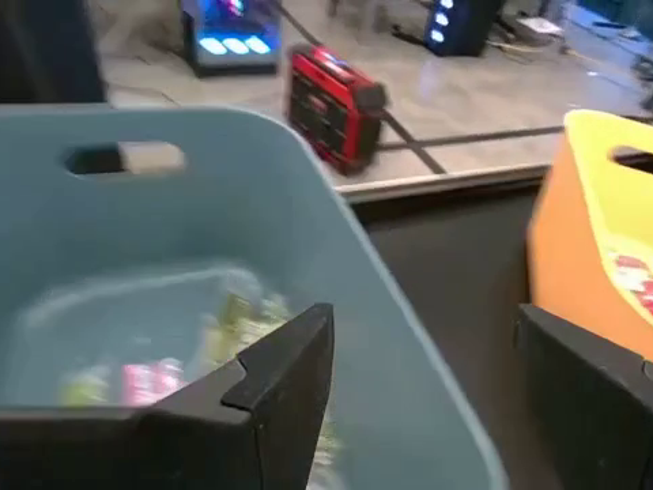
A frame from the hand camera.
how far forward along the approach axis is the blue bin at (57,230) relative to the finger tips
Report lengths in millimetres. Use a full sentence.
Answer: The forward distance from the fingertips along the gripper's axis to the blue bin at (57,230) is 146mm.
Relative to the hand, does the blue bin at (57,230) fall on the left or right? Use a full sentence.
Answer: To line up with the blue bin at (57,230), the gripper must shift left.
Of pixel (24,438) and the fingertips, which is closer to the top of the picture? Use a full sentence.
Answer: The fingertips are nearer the top of the picture than pixel (24,438).
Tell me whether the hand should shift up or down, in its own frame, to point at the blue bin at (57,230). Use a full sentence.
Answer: In the gripper's own frame, pointing straight at the blue bin at (57,230) requires the gripper to move down.
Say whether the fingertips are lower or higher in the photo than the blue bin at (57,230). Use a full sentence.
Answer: The fingertips are lower in the photo.
